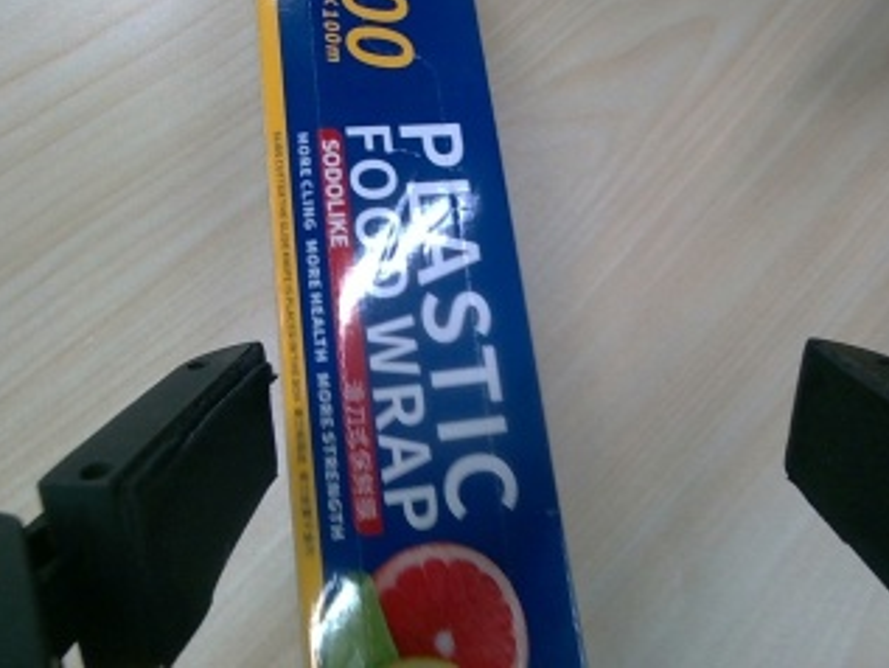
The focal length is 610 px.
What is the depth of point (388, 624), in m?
0.110
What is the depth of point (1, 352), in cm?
16.5
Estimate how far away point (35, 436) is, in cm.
16.1
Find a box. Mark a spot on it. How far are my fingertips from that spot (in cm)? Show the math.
Where the fingertips would meet: at (523, 372), depth ≈ 11.4 cm
Box: at (438, 343), depth ≈ 12.5 cm
Forward = object depth - fingertip depth = 12.5 - 11.4 = 1.1 cm
Right of the fingertips ≈ -1.6 cm
Down from the fingertips ≈ -0.5 cm
Straight-line distance = sqrt(forward^2 + right^2 + down^2) = sqrt(1.1^2 + (-1.6)^2 + (-0.5)^2) = 2.0 cm
